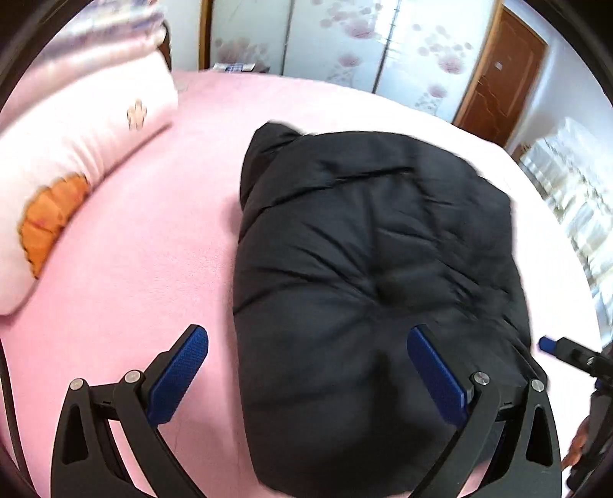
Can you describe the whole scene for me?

A dark, crumpled piece of fabric lies on a pink bed in a bright bedroom, with black gripper fingers with blue pads reaching in from the bottom. Pale pillows are on the left, and frosted panels with a floral pattern and a brown door are in the background.

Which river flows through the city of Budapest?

The Danube

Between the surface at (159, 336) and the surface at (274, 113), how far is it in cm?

71.9 cm

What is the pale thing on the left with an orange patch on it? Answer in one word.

Pillow

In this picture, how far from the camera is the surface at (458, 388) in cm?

6.3 cm

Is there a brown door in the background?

Yes, at the upper right.

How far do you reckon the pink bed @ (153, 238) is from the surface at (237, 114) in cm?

53.2 cm

